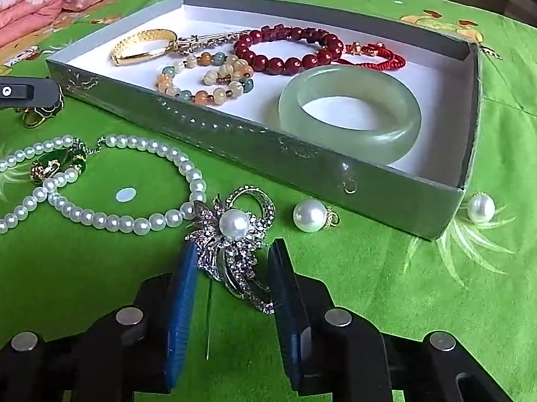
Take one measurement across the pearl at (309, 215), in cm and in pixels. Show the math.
True span ≈ 1.4 cm
Endpoints: (292, 215), (327, 215)
Span in pixels = 327 - 292 = 35 px
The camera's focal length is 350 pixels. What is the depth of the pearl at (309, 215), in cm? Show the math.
Depth = focal length * true span / span in pixels = 350 * 1.4 / 35 = 14.0 cm
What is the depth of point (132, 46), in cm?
30.5
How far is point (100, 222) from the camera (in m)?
0.148
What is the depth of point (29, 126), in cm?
22.9
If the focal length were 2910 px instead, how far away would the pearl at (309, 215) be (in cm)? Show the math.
Depth = focal length * true span / span in pixels = 2910 * 1.4 / 35 = 116.4 cm
